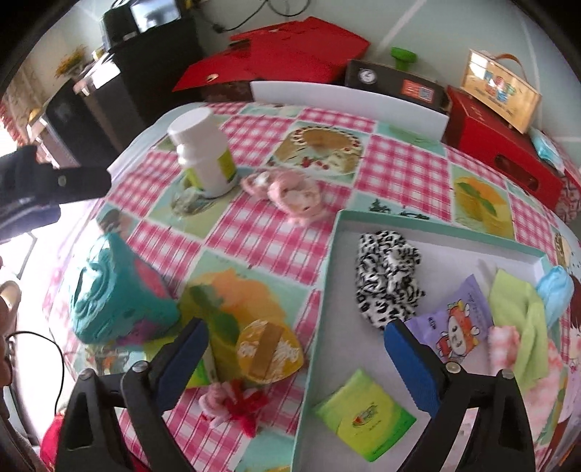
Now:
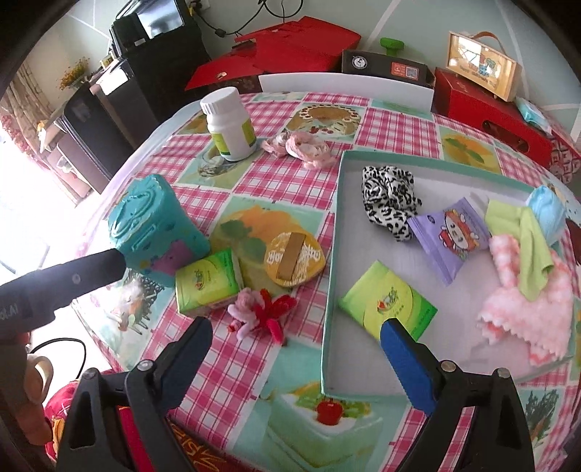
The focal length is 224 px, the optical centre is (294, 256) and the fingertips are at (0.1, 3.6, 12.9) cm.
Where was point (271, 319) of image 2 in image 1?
[244, 414]
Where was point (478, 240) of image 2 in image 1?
[478, 335]
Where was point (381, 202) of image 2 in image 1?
[377, 296]
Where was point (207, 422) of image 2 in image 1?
out of view
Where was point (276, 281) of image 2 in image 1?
[248, 377]
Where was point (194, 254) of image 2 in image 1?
[161, 326]
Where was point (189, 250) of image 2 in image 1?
[155, 325]
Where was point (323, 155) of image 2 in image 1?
[313, 209]
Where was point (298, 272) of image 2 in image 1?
[273, 371]
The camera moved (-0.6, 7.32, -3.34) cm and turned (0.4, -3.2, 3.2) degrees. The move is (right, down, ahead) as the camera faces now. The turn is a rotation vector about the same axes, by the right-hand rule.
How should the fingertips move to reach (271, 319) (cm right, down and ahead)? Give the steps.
Same point in image 1: (244, 414)
Lens distortion: too large to triangulate
Depth by eye ≈ 16.4 cm
Right of the camera ≈ -1.7 cm
Down from the camera ≈ 4.8 cm
From the fingertips = (right, down, depth) - fingertips = (-1.7, 4.8, 16.4) - (0.1, 3.6, 12.9) = (-1.8, 1.2, 3.5) cm
Between the fingers? no
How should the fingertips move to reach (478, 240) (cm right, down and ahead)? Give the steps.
Same point in image 1: (478, 335)
Lens distortion: too large to triangulate
Depth by eye ≈ 15.5 cm
Right of the camera ≈ 17.1 cm
Down from the camera ≈ -1.4 cm
From the fingertips = (right, down, depth) - fingertips = (17.1, -1.4, 15.5) - (0.1, 3.6, 12.9) = (17.0, -5.0, 2.6) cm
Between the fingers? no
